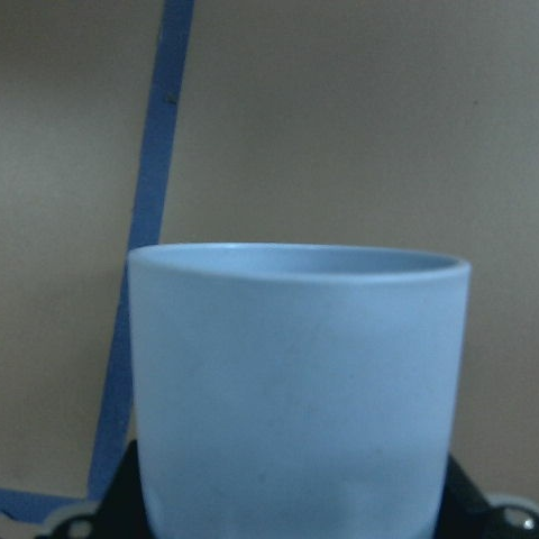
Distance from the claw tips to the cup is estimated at 72 millimetres.
